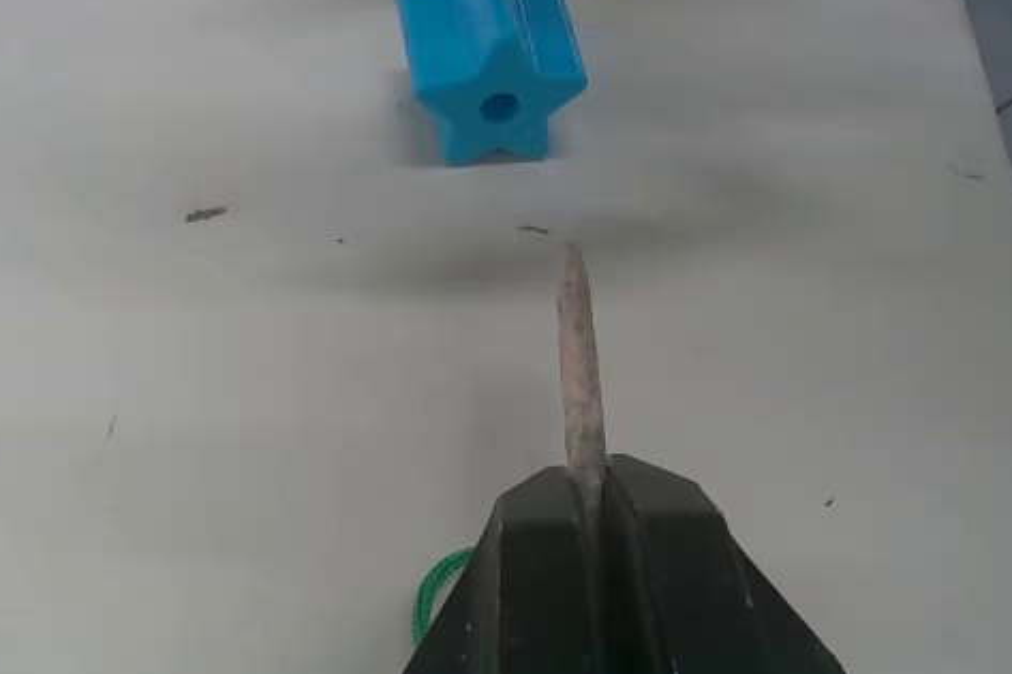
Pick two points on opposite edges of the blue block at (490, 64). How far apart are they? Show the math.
Physical size ≈ 3.1 cm
Opposite edges: (411, 88), (577, 39)
Size in the image = sqrt((577 - 411)^2 + (88 - 39)^2) = 173 px
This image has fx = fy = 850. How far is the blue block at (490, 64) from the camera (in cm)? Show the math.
Depth = focal length * physical size / size in the image = 850 * 3.1 / 173 = 15.2 cm
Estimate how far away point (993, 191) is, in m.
0.170
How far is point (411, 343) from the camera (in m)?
0.137
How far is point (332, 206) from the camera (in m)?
0.150
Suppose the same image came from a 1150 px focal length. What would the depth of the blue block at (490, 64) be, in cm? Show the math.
Depth = focal length * physical size / size in the image = 1150 * 3.1 / 173 = 20.6 cm
